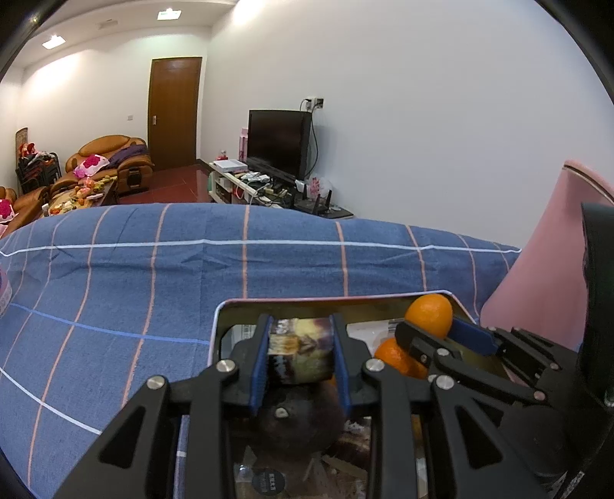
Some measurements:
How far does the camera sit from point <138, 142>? 2579 mm
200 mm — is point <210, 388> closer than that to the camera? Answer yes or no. yes
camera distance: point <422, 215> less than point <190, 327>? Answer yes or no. no
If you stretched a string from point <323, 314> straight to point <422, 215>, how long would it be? 1014 mm
